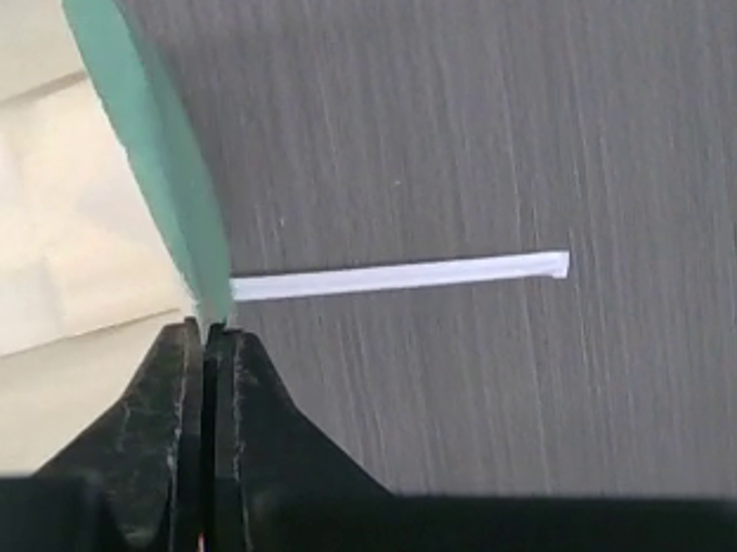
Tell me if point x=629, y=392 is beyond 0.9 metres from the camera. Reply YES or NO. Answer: NO
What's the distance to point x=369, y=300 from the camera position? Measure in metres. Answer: ~0.482 metres
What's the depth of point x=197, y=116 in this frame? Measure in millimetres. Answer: ~429 millimetres
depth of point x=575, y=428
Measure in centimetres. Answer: ~54.9 centimetres
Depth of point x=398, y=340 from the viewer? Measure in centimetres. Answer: ~49.3 centimetres
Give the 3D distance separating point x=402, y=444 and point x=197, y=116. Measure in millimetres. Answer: ~207 millimetres
